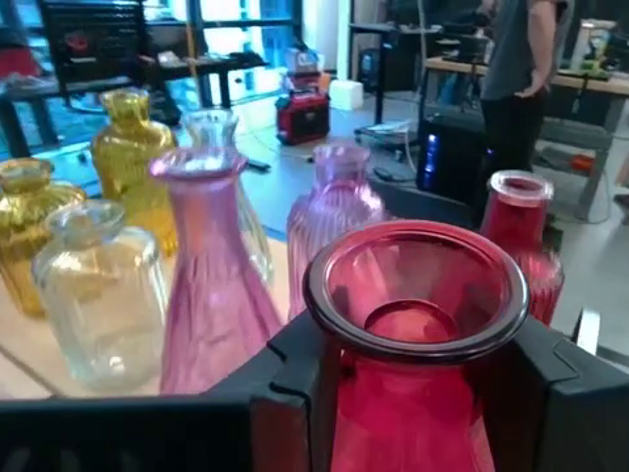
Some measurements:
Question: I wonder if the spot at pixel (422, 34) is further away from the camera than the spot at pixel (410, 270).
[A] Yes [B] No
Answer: [A]

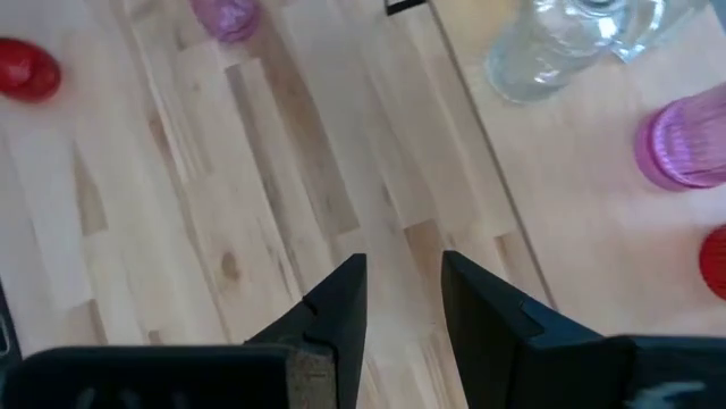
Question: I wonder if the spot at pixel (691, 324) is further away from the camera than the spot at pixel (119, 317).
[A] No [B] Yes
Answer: [A]

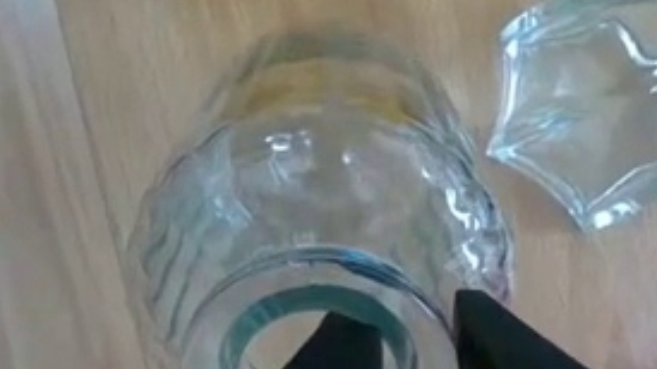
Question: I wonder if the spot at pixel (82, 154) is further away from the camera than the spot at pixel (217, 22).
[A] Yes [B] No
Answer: [A]

